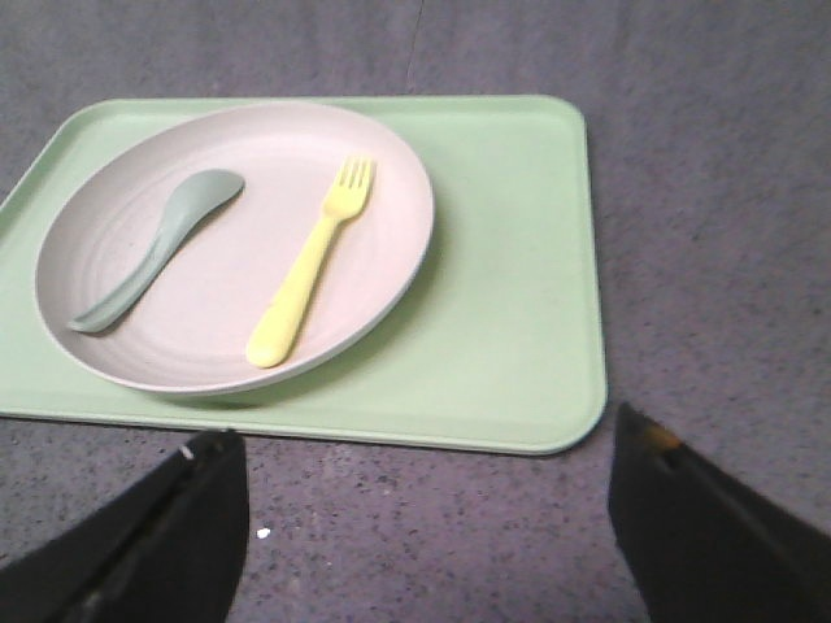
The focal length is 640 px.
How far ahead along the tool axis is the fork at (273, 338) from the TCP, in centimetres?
about 20.1 cm

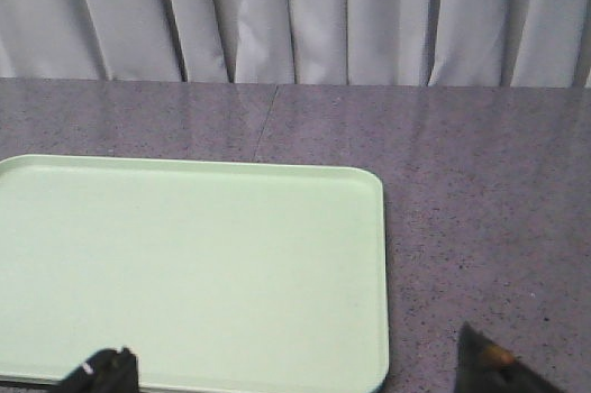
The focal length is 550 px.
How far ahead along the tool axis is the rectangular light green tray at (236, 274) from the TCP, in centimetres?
about 28.0 cm

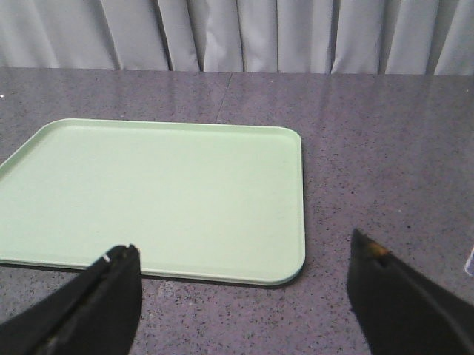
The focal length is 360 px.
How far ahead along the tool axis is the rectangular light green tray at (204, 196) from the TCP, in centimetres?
about 28.2 cm

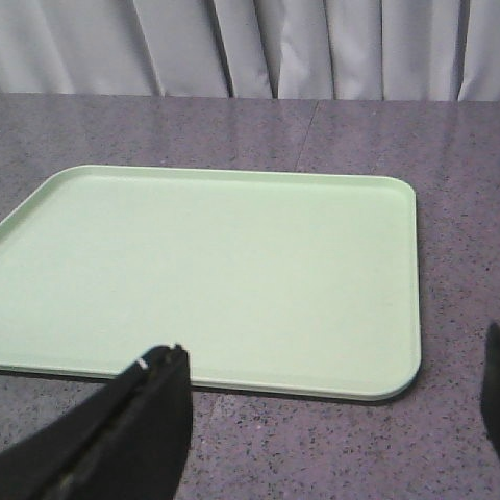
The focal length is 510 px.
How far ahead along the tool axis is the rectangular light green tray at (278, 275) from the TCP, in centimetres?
about 28.1 cm

